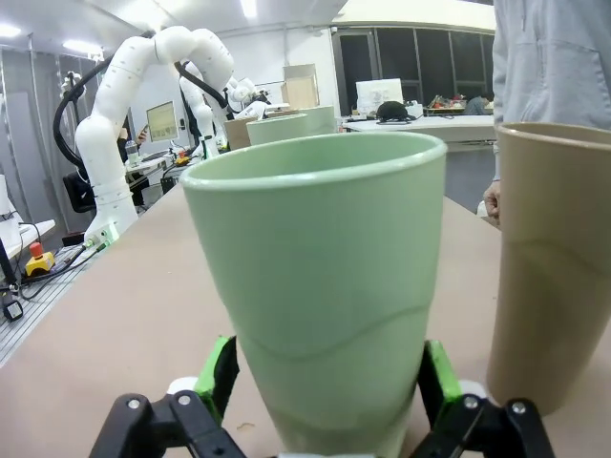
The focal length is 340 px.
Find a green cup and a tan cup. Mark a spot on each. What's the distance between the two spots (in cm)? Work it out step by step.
Green cup: pixel (319, 228), depth ≈ 7.1 cm
Tan cup: pixel (555, 291), depth ≈ 12.5 cm
Offset across the image ≈ 11.4 cm
Depth offset = 12.5 - 7.1 = 5.4 cm
Total distance = √(offset across the image² + depth offset²) = √(11.4² + 5.4²) = 12.6 cm
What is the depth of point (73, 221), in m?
4.149
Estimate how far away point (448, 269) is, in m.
0.340
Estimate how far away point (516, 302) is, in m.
0.147
